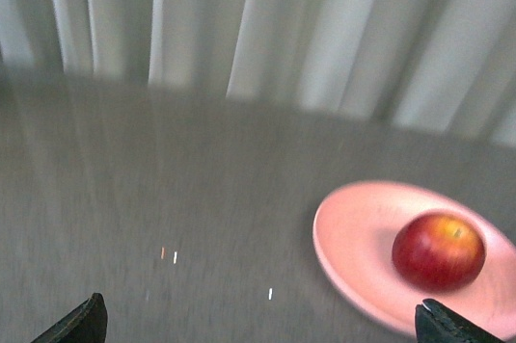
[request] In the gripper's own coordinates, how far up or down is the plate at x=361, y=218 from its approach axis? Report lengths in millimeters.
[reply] It's 153 mm down in the gripper's frame.
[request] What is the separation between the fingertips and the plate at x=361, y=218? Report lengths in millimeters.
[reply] 400 mm, roughly.
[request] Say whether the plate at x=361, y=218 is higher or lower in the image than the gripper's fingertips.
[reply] The plate at x=361, y=218 is higher in the image.
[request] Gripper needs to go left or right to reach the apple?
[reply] Right, that's it.
